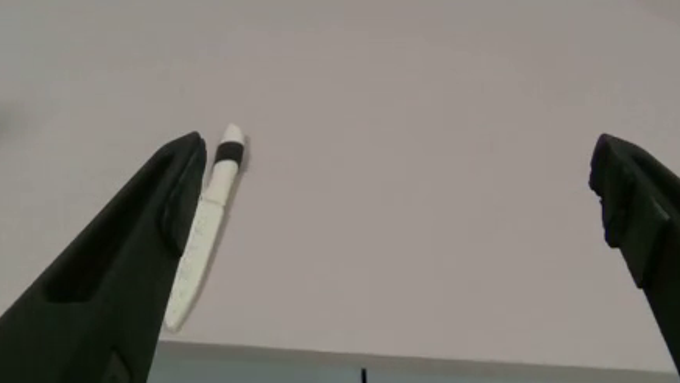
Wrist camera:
From the viewpoint of this photo, the surface at column 260, row 270 is 32.2 cm away.
In the depth comparison of the surface at column 629, row 38 and the knife seen at column 207, row 228, the closer one is the knife seen at column 207, row 228.
Seen from the camera, the surface at column 131, row 0 lies at a depth of 57.3 cm.
The scene depth at the surface at column 254, row 246 is 33.4 cm.
